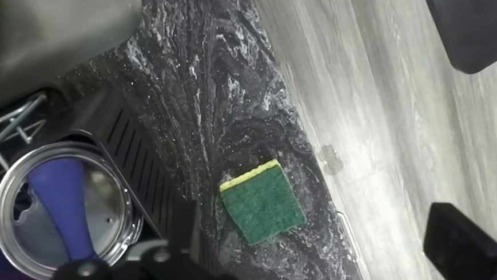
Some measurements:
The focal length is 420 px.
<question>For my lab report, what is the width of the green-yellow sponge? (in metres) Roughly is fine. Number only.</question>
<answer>0.07</answer>
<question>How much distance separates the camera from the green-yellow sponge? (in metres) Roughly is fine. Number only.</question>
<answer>0.46</answer>
